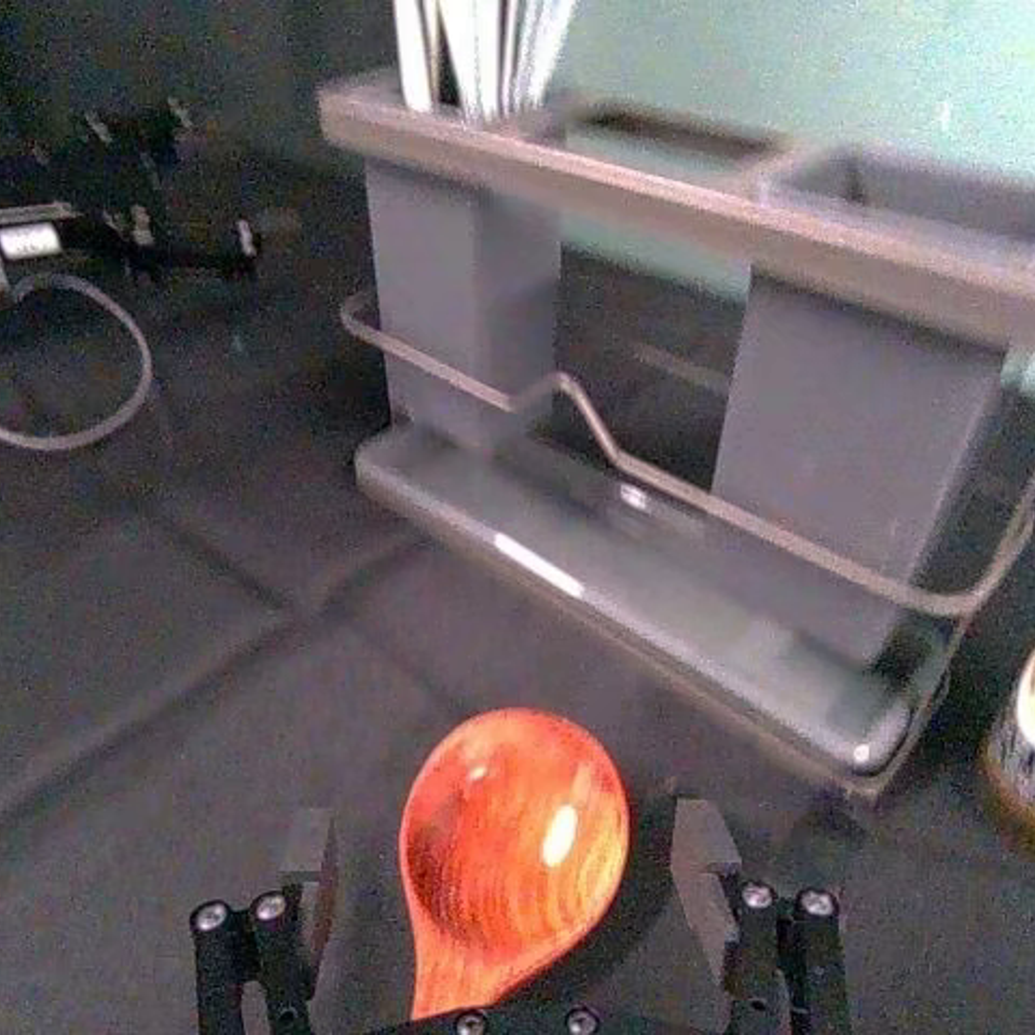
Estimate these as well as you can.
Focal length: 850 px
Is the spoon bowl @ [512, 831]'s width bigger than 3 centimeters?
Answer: yes
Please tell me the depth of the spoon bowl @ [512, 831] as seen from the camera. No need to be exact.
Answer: Around 9 inches.
